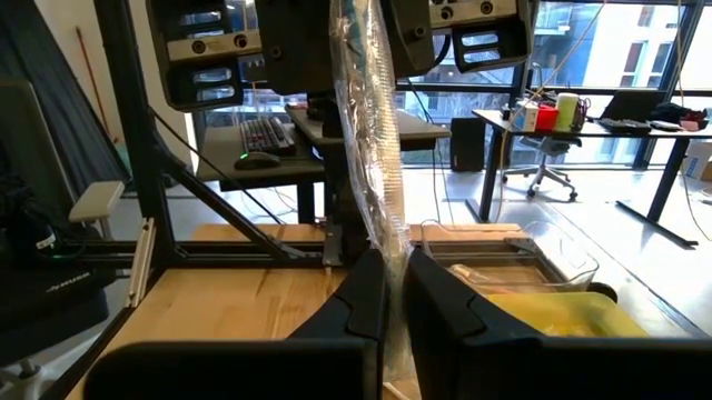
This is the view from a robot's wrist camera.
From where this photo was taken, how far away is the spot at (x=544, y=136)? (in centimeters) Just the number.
221.5

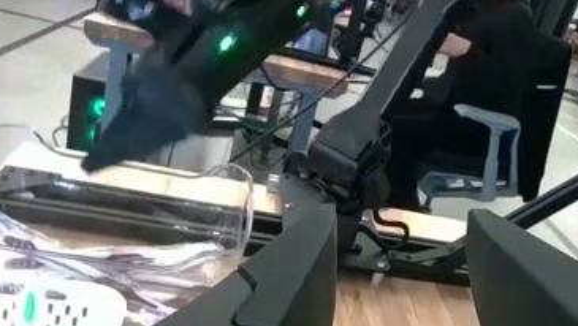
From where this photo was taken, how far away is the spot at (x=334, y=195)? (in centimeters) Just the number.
61.1

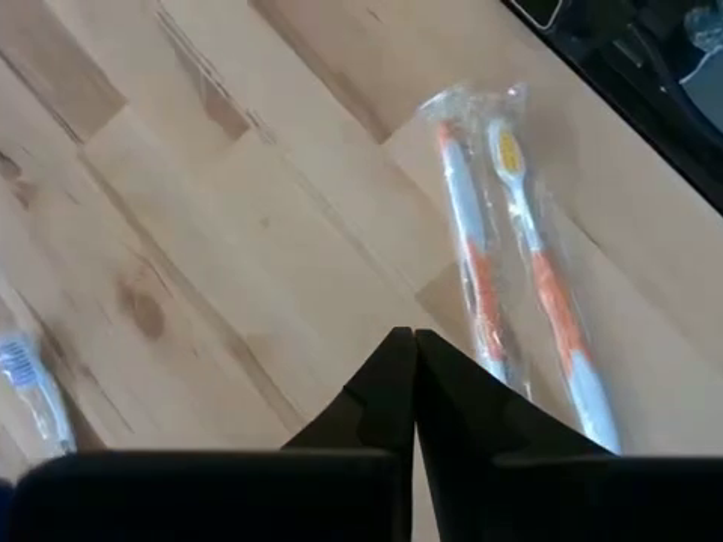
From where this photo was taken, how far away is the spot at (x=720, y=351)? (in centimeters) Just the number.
21.9

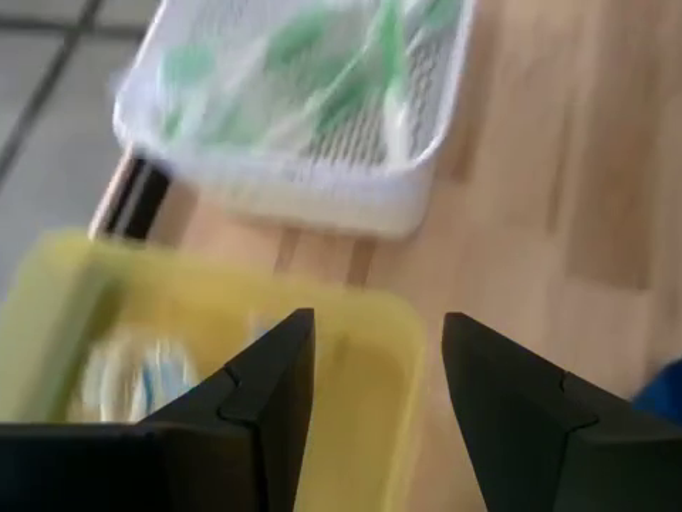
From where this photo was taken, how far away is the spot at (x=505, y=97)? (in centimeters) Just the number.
27.1

